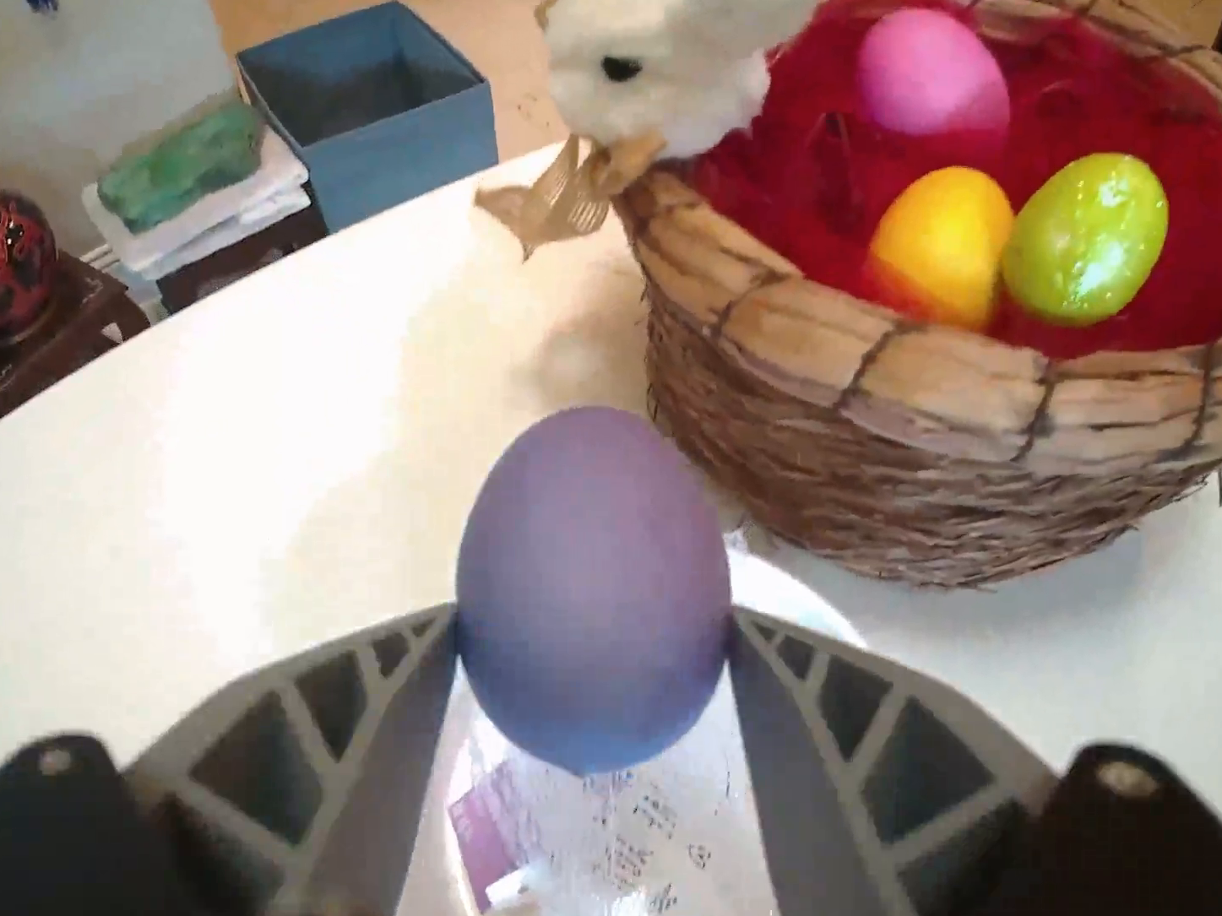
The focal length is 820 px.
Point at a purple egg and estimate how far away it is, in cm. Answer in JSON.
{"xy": [592, 585], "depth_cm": 11.5}
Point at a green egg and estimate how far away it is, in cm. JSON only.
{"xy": [1088, 236], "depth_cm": 18.5}
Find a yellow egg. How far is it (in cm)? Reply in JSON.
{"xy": [945, 230], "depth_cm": 21.1}
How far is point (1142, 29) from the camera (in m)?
0.269
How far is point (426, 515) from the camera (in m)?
0.298
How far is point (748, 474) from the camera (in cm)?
26.8
